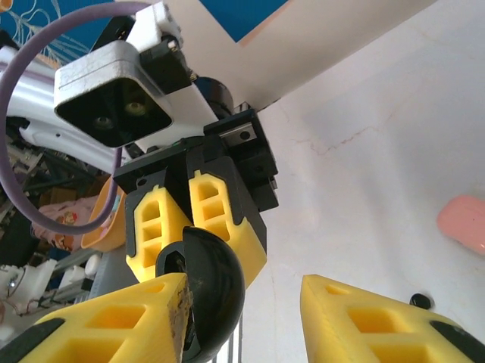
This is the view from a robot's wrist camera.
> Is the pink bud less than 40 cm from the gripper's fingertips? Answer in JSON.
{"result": true}
